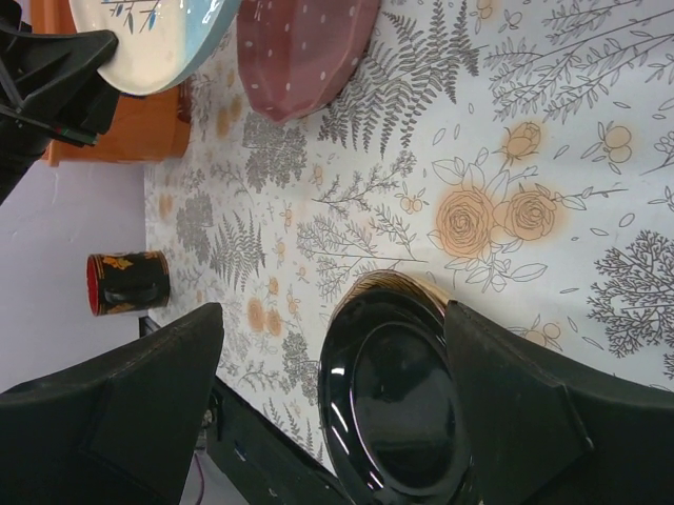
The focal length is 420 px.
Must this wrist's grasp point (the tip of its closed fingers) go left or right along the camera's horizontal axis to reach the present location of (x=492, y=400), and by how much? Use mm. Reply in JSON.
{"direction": "right", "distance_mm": 40}

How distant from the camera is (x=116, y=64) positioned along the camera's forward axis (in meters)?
0.29

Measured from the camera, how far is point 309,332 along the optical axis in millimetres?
387

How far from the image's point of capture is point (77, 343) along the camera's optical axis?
31.54 inches

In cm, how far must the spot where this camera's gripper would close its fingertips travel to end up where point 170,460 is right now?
7.0

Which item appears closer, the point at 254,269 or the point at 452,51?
the point at 452,51

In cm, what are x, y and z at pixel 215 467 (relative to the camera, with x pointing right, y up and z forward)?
(-18.0, -31.1, 60.6)

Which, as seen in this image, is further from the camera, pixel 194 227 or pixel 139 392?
pixel 194 227

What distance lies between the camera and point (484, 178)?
0.776 ft

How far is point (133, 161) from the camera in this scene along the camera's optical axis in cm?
58.4

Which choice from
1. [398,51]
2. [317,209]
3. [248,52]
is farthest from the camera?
[248,52]

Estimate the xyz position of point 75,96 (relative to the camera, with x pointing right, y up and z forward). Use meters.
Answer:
(-0.203, 0.125, 0.317)

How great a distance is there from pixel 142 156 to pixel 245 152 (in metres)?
0.21

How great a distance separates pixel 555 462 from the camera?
73 mm

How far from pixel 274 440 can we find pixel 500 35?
428 millimetres

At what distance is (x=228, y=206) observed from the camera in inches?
19.96

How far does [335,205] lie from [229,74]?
0.839 ft

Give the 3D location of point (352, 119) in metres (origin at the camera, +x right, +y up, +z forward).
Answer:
(0.012, 0.107, 0.321)

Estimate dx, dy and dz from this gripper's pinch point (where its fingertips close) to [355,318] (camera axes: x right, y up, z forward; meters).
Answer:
(0.014, -0.023, 0.137)

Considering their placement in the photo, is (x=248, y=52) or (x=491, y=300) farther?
(x=248, y=52)

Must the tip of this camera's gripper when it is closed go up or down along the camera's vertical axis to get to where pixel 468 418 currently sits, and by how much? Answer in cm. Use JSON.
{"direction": "down", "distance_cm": 2.9}

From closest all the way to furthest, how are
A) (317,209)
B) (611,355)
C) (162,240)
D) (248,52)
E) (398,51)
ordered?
(611,355) → (398,51) → (317,209) → (248,52) → (162,240)

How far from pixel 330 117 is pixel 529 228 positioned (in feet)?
0.63

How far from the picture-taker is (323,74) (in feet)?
1.08

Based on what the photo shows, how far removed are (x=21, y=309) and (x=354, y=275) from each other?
714 mm

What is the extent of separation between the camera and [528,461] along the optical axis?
0.08 meters

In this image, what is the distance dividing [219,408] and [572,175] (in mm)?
529
